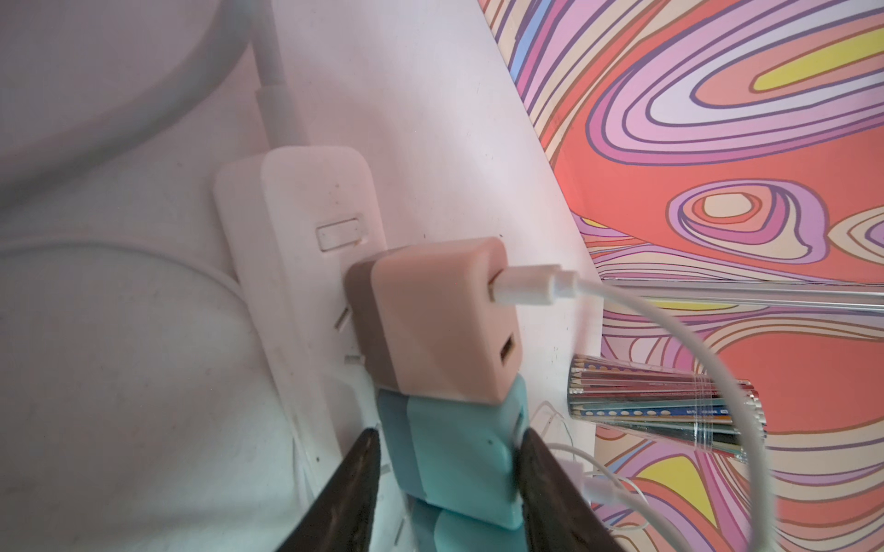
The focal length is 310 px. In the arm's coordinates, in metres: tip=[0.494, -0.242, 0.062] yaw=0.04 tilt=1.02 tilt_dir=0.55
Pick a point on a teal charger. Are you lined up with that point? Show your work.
Teal charger: at (449, 439)
Spot straight below the gripper: (444, 446)
Error right in the image ≈ 0.002 m
Error up in the image ≈ 0.001 m
Image right, in the arm's axes = (cos(yaw), sin(yaw)) = (cos(0.04), sin(0.04)) = (0.999, 0.040)
Image up, in the arm's axes = (-sin(yaw), cos(yaw)) = (-0.040, 0.999)
Move = error right × image right + error up × image up = 0.002 × (0.999, 0.040) + 0.001 × (-0.040, 0.999) = (0.002, 0.001) m
Target = tip + move = (0.494, -0.242) + (0.002, 0.001) = (0.496, -0.241) m
Distance to move = √(0.002² + 0.001²) = 0.002 m
Lined up (within 0.02 m)? 0.002 < 0.02, so yes
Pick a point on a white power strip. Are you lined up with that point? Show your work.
White power strip: at (296, 200)
Spot straight below the gripper: (444, 446)
Error right in the image ≈ -0.029 m
Error up in the image ≈ 0.069 m
Image right, in the arm's axes = (cos(yaw), sin(yaw)) = (cos(0.04), sin(0.04)) = (0.999, 0.040)
Image up, in the arm's axes = (-sin(yaw), cos(yaw)) = (-0.040, 0.999)
Move = error right × image right + error up × image up = -0.029 × (0.999, 0.040) + 0.069 × (-0.040, 0.999) = (-0.032, 0.068) m
Target = tip + move = (0.494, -0.242) + (-0.032, 0.068) = (0.462, -0.174) m
Distance to move = √((-0.032)² + 0.068²) = 0.075 m
Lined up (within 0.02 m)? 0.075 ≥ 0.02, so no
